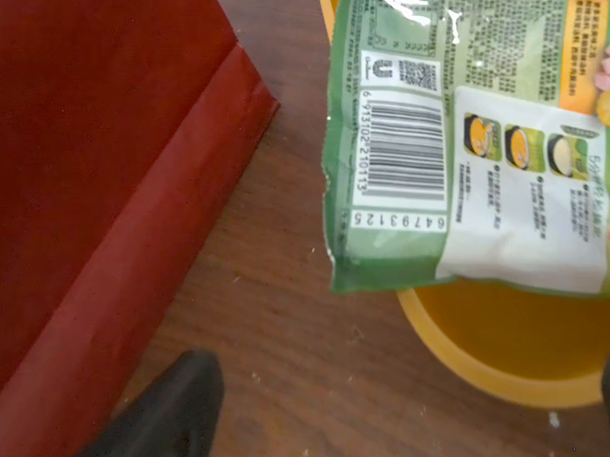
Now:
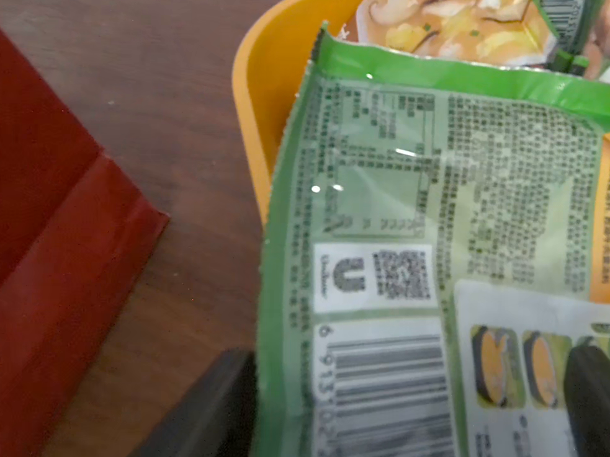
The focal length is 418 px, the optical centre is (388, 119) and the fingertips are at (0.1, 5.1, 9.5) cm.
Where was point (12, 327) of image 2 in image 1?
[192, 142]
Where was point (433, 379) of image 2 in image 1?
[433, 129]
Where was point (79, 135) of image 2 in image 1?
[225, 26]
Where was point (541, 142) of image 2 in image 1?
out of view
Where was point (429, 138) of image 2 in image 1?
out of view
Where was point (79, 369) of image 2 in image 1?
[229, 186]
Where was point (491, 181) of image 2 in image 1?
[481, 18]
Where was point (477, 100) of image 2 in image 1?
out of view
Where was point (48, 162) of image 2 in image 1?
[208, 39]
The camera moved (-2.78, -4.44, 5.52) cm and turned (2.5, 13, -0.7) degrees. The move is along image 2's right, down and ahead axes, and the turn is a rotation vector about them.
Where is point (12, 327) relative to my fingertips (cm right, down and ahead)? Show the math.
Same point in image 1: (192, 142)
Lens distortion: small
With the camera's turn undone = (192, 142) rotated by (-2.5, -13, 0.7) degrees = (58, 162)
Parallax in y = 162 - 327 = -165 px
Pixels from centre = 162 - 119 = 43 px
Depth = (focal length * move down - pixels from centre * move ahead) / parallax = (418 * (-4.44) - 43 * 5.52) / (-165) = (-1855.92 - 237.36) / (-165) = -2093.28 / (-165) = 12.7 cm
Right of the camera: about -11.5 cm
Down from the camera: about 5.9 cm
Offset = (right, down, depth) - fingertips = (-11.5, 5.9, 12.7) - (0.1, 5.1, 9.5) = (-11.6, 0.8, 3.2) cm
Would closing now pinch that exact spot? no
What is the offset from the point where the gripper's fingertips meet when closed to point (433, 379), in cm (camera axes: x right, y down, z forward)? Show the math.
Same point in image 1: (433, 129)
Lens distortion: small
With the camera's turn undone = (433, 129) rotated by (-2.5, -13, 0.7) degrees = (337, 147)
Parallax in y = 147 - 379 = -232 px
Pixels from centre = 147 - 119 = 28 px
Depth = (focal length * move down - pixels from centre * move ahead) / parallax = (418 * (-4.44) - 28 * 5.52) / (-232) = (-1855.92 - 154.56) / (-232) = -2010.48 / (-232) = 8.7 cm
Right of the camera: about 0.9 cm
Down from the camera: about 5.1 cm
Offset = (right, down, depth) - fingertips = (0.9, 5.1, 8.7) - (0.1, 5.1, 9.5) = (0.8, 0.0, -0.8) cm
Would closing now pinch that exact spot? yes
